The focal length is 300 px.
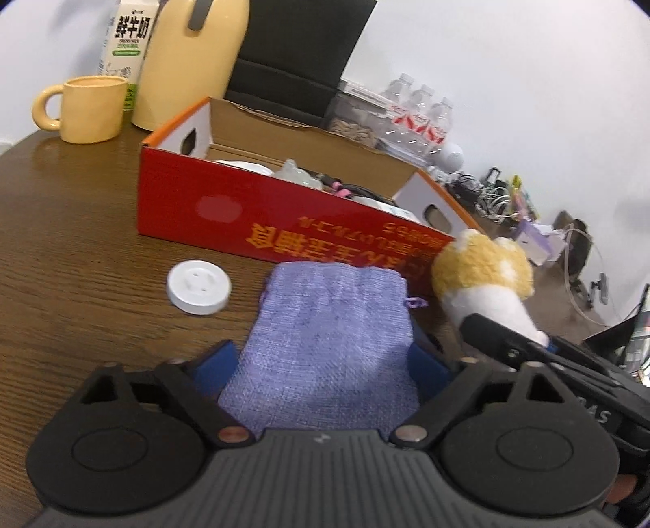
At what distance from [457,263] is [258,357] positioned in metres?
0.143

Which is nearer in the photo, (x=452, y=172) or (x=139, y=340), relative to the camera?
(x=139, y=340)

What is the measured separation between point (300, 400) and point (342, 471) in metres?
0.088

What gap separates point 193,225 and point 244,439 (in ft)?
0.579

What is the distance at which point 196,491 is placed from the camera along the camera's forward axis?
0.039 metres

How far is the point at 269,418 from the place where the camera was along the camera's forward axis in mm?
122

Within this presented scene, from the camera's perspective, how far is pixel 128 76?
1.158ft

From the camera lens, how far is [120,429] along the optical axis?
51mm

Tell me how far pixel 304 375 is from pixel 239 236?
0.116 metres

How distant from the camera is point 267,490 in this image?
0.139ft

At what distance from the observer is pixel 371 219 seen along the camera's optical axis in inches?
8.60

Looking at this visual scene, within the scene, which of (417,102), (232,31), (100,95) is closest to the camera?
(100,95)

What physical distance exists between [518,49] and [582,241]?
0.968 m

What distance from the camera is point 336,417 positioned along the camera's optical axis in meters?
0.127

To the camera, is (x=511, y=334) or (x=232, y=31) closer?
(x=511, y=334)

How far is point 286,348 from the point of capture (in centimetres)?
15.3

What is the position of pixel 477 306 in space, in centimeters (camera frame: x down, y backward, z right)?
(2.2, -17.5, 9.8)

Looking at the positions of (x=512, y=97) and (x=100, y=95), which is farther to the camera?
(x=512, y=97)

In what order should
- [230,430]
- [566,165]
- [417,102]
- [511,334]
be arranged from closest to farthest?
1. [230,430]
2. [511,334]
3. [417,102]
4. [566,165]

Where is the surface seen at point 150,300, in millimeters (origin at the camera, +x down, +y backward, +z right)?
(18, -163, -105)

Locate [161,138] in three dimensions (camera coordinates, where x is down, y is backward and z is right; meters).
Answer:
(-0.096, -0.182, -0.117)

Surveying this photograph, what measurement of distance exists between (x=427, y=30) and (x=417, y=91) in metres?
0.165

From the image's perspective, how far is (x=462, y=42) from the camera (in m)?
0.531
